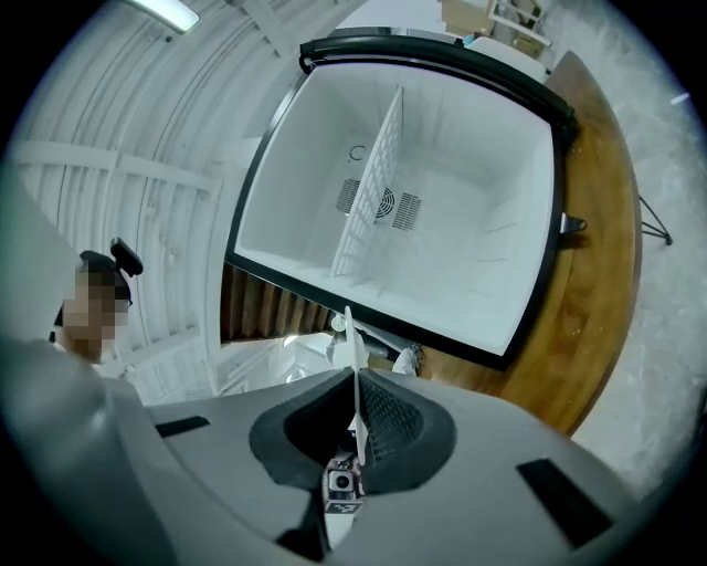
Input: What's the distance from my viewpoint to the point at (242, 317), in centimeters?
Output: approximately 267.3 centimeters
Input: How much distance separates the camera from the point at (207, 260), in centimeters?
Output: approximately 170.0 centimeters
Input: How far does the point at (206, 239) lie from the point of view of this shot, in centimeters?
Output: approximately 159.3 centimeters
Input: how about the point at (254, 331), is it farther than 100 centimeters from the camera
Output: yes
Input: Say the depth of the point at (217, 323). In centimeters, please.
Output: approximately 211.5 centimeters
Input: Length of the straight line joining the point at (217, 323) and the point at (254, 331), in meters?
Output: approximately 0.840 meters
